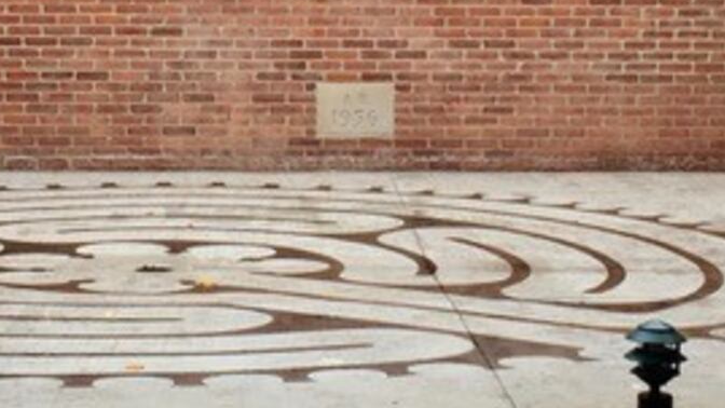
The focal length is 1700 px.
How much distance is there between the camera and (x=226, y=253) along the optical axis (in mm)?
8672

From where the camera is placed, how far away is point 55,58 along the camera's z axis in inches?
479

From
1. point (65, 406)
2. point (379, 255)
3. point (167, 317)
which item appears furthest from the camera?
point (379, 255)

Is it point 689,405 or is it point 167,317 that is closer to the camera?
point 689,405

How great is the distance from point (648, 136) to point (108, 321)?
637cm

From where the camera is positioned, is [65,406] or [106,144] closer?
[65,406]

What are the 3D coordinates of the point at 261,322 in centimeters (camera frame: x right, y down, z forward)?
(-41, 48, 693)

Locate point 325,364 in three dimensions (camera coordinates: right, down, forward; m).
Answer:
(-0.13, 0.57, 6.15)

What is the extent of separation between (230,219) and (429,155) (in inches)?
112

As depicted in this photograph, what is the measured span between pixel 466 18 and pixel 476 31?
0.39ft

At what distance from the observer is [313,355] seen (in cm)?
630

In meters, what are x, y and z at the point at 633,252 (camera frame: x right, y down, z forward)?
(1.42, 0.25, 8.90)

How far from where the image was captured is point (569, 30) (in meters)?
12.3

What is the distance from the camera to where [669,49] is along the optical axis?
40.6ft

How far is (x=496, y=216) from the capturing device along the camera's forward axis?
10.1 metres

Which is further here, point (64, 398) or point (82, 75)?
point (82, 75)

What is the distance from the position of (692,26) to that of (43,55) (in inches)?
185

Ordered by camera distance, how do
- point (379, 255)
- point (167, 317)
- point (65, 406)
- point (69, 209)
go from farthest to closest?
point (69, 209) → point (379, 255) → point (167, 317) → point (65, 406)

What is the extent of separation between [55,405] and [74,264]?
286 centimetres

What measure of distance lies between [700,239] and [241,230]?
2531mm

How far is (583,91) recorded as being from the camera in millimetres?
12379

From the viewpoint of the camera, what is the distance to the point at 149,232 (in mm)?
9340

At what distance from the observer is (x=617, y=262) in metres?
8.57
